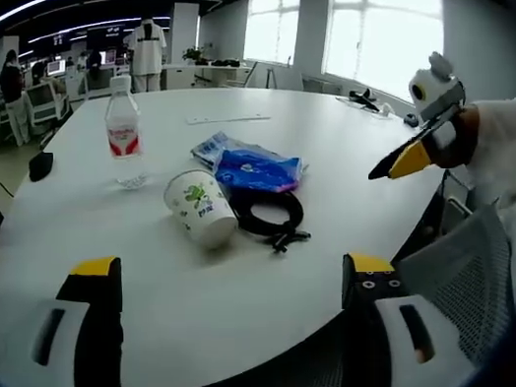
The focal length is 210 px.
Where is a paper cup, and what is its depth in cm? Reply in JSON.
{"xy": [199, 209], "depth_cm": 21.3}
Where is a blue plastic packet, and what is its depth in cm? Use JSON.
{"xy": [251, 168], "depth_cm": 33.7}
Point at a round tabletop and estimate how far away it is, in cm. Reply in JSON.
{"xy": [235, 326], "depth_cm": 15.1}
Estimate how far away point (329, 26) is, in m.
2.276
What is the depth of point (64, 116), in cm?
201.0
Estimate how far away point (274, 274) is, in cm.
20.5
